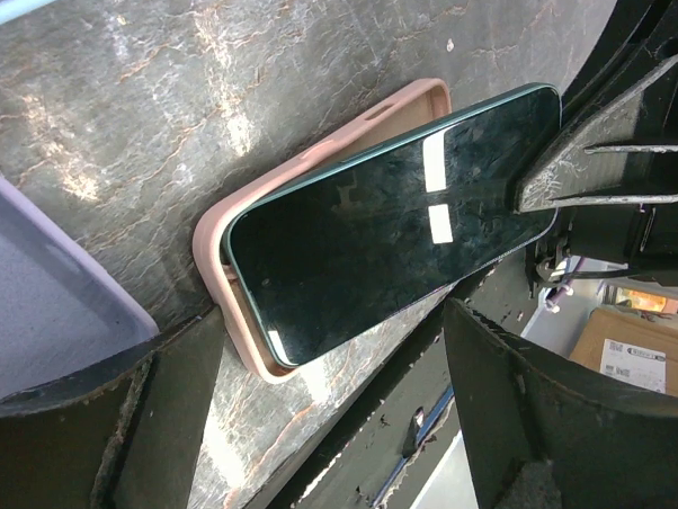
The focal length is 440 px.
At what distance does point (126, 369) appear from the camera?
0.290 feet

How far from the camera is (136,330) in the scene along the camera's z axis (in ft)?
0.416

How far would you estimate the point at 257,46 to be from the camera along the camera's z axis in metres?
0.142

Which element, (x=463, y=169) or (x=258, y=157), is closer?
(x=258, y=157)

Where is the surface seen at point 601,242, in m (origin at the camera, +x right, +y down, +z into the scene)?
(0.250, -0.011, 0.418)

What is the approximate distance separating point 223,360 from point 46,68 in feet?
0.341

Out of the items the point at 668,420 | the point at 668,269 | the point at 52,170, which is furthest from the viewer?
the point at 668,269

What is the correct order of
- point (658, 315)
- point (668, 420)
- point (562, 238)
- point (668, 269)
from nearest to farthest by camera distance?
point (668, 420) < point (668, 269) < point (562, 238) < point (658, 315)

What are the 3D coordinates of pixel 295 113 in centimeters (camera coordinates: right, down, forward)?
(-1.6, -5.1, 16.1)

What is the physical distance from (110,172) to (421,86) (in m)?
0.142

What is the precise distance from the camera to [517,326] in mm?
413

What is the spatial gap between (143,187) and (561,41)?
0.371 m

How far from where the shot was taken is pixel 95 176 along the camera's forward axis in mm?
113

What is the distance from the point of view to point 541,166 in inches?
7.19

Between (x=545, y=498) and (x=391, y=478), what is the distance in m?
0.224

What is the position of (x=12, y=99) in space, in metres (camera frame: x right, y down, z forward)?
(-0.073, -0.034, 0.097)

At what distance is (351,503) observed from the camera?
25.2cm

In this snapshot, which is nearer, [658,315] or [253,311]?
[253,311]

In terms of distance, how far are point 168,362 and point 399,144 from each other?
103mm

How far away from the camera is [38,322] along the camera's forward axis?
10.7 centimetres

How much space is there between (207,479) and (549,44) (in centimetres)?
37.1

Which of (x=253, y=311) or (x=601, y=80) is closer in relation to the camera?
(x=253, y=311)

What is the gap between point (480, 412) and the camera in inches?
4.42
